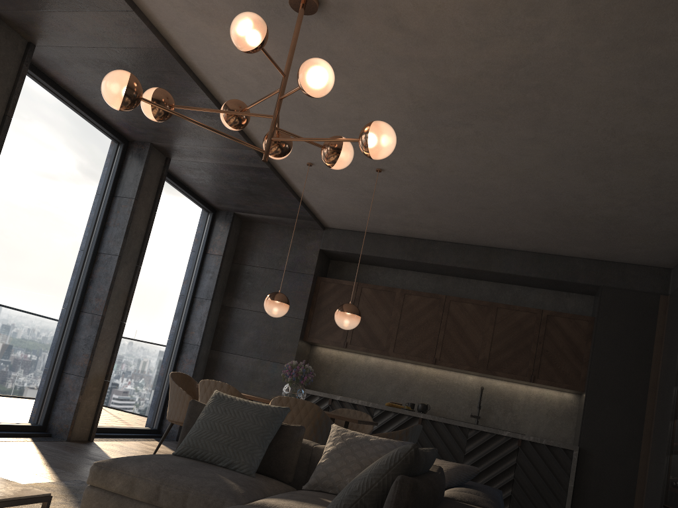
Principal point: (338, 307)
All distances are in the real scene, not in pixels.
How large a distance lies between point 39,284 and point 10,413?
1.15 m

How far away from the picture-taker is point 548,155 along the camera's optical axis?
14.9ft

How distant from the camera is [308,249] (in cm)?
764

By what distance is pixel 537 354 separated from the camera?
22.1 feet

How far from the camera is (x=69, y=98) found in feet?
16.9

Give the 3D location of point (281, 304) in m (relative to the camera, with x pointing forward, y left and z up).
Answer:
(5.35, 0.53, 0.03)

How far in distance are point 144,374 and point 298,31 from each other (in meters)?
4.73

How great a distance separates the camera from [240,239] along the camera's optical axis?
26.1 ft

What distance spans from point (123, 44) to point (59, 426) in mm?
3427

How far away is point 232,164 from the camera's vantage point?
600 cm

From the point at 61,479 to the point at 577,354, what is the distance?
17.5 ft

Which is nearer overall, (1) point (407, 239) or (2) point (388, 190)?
(2) point (388, 190)

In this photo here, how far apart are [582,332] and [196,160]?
466 centimetres

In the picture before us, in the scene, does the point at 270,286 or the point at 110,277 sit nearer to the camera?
the point at 110,277

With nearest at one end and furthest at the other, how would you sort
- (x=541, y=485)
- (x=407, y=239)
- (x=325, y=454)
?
(x=325, y=454)
(x=541, y=485)
(x=407, y=239)

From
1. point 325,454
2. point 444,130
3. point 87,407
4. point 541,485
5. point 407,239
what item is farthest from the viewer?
point 407,239

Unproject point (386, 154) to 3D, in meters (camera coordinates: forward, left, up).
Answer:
(2.92, -0.24, 0.77)

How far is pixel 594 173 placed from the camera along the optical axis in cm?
466

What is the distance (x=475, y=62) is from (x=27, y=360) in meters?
4.42

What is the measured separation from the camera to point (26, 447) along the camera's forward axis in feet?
15.4

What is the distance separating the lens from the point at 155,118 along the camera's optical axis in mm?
3351

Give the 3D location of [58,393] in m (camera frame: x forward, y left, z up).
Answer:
(5.53, 2.65, -0.82)

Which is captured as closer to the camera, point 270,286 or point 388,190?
point 388,190
